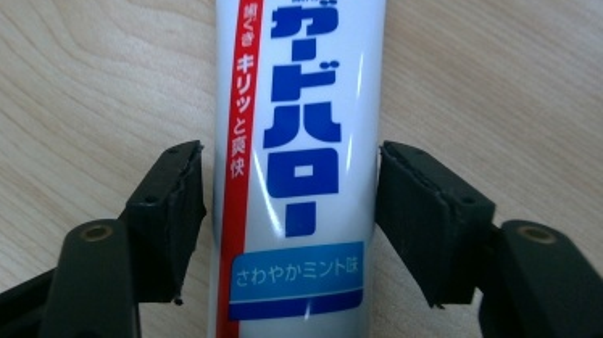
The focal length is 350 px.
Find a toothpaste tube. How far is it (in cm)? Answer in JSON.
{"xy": [300, 10], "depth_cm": 10.5}
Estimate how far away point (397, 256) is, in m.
0.11
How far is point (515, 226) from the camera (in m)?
0.07
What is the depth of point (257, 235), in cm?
8.2
